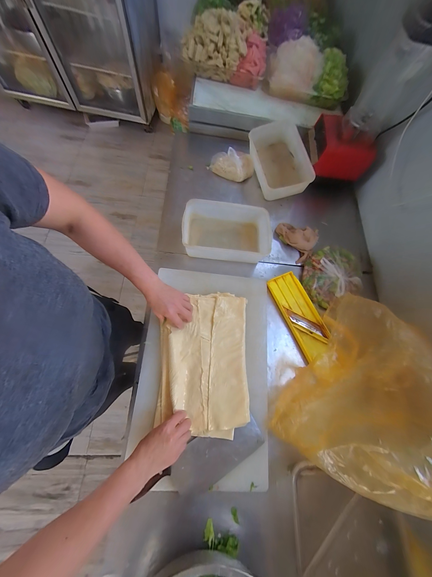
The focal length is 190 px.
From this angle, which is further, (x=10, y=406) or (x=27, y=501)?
(x=27, y=501)

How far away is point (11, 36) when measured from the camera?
1280mm

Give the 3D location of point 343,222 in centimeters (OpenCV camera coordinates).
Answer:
(47.9, -24.8, 73.4)

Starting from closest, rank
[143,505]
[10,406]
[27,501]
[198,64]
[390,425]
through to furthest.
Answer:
1. [10,406]
2. [390,425]
3. [143,505]
4. [198,64]
5. [27,501]

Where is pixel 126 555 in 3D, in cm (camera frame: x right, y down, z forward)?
(-19.2, 56.9, 41.5)

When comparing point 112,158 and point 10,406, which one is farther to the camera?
point 112,158

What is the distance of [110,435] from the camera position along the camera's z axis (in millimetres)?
1073

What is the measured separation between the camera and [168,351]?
20.12 inches

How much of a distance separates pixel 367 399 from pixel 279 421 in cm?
21.5

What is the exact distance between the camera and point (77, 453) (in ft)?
3.384

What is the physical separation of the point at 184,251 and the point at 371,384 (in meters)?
0.624

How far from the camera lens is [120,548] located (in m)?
0.419

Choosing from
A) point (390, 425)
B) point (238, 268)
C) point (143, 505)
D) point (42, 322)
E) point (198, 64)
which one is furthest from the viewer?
point (198, 64)

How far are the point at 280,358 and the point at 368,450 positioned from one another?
25.6 centimetres

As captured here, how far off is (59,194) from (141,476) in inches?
19.95

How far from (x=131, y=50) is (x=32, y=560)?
224.4cm

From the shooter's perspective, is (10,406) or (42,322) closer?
(10,406)

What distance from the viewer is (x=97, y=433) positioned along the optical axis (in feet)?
3.516

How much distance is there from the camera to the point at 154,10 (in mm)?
1480

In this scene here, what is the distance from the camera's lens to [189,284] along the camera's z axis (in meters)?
0.619

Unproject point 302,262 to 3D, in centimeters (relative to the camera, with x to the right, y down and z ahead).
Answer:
(30.5, -9.1, 68.9)

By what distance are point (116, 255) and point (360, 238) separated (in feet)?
2.627

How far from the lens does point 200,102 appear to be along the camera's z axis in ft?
2.616
